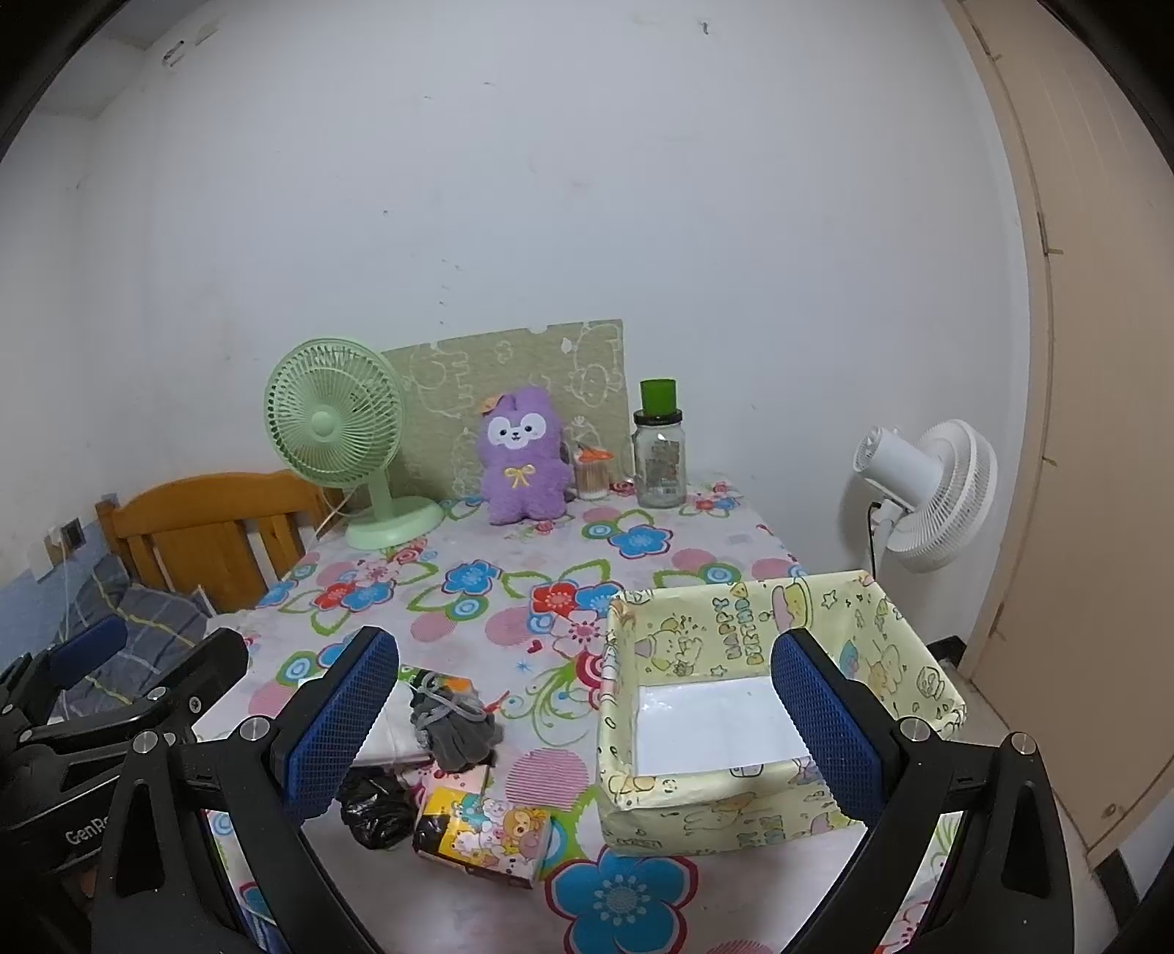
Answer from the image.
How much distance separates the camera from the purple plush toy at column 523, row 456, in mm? 672 mm
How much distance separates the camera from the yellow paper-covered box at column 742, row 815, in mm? 174 mm
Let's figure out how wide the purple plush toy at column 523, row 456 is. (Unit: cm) 12.4 cm
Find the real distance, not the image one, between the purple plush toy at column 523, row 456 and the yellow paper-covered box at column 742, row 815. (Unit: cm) 57.1 cm
